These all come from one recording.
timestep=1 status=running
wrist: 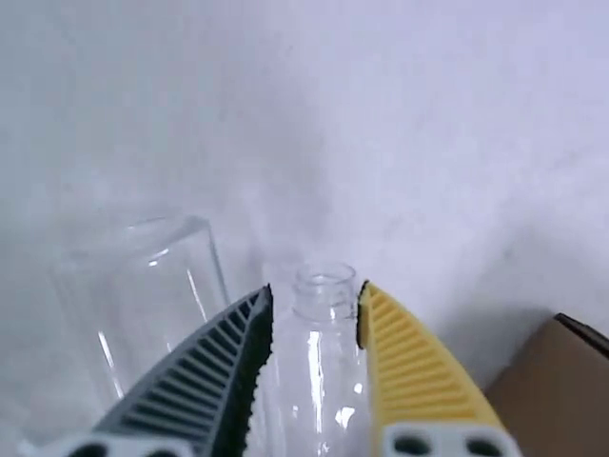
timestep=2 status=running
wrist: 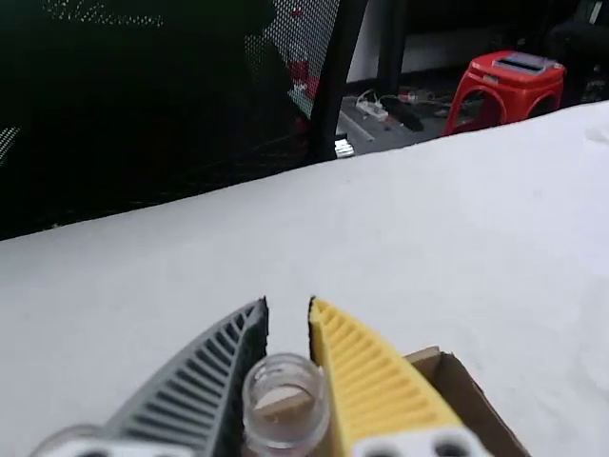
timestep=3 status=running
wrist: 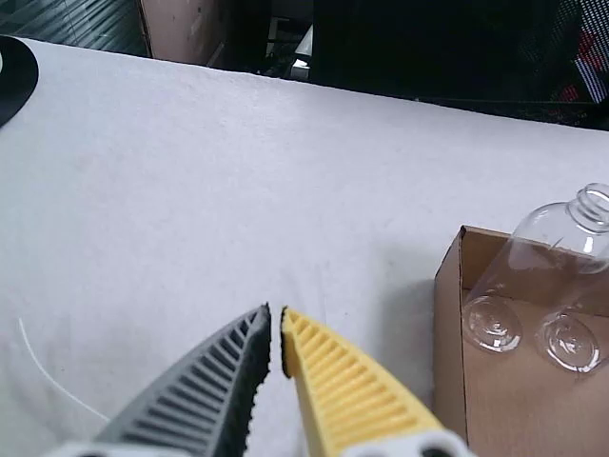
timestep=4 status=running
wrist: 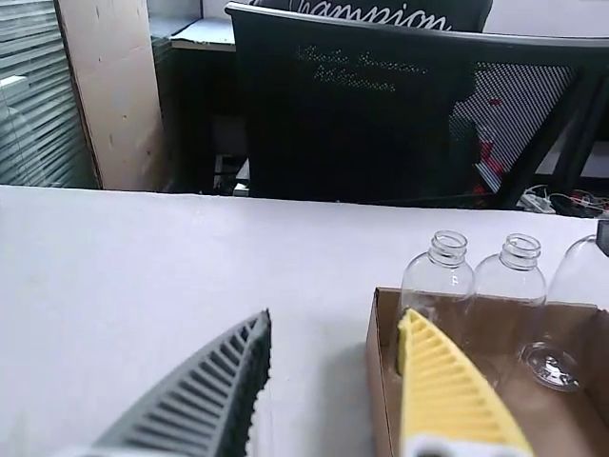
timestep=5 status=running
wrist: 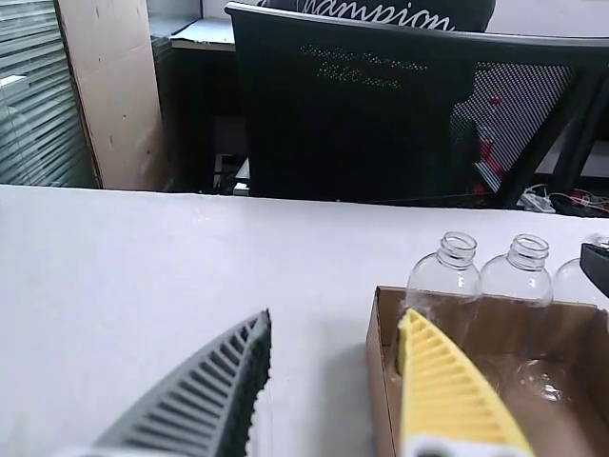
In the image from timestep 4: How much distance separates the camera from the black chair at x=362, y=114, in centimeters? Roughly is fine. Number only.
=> 60
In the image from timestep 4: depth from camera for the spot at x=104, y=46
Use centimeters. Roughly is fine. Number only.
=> 105
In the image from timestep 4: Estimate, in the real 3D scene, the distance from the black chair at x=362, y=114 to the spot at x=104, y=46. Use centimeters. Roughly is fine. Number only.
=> 78
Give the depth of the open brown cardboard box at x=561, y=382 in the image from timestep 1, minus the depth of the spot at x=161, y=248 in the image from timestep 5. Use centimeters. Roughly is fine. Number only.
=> -26
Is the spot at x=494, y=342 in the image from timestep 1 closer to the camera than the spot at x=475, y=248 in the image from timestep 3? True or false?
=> True
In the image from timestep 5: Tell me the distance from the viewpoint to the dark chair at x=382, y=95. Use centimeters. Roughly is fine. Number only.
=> 57
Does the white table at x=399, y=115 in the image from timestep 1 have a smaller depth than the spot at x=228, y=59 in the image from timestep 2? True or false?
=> True
